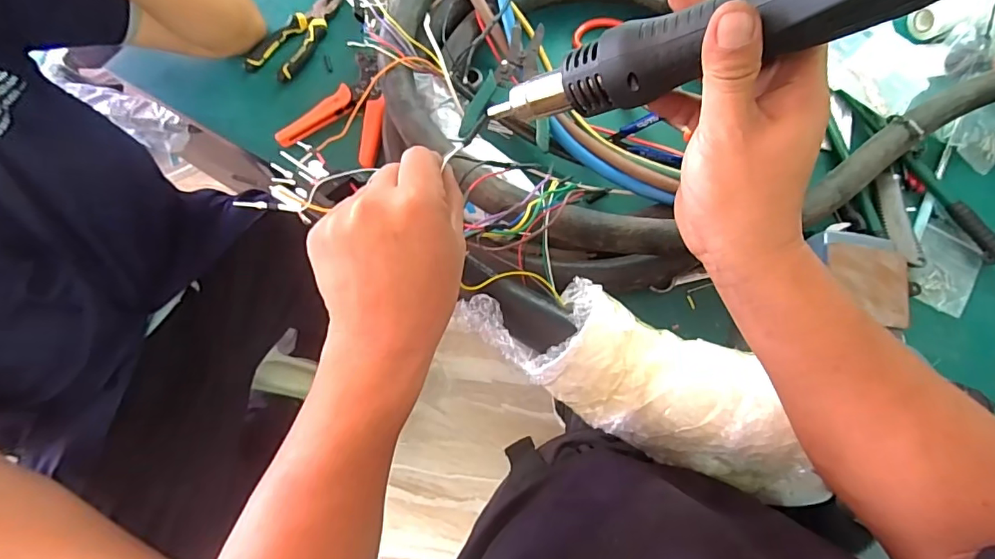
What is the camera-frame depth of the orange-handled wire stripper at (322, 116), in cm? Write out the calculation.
Edge pixels: (363, 51), (363, 168)
Real size across the line of sight: about 15.5 cm
Size in the image = 168 - 51 = 117 px
Focal length: about 490 px
Depth = focal length * real size / size in the image = 490 * 15.5 / 117 = 64.9 cm
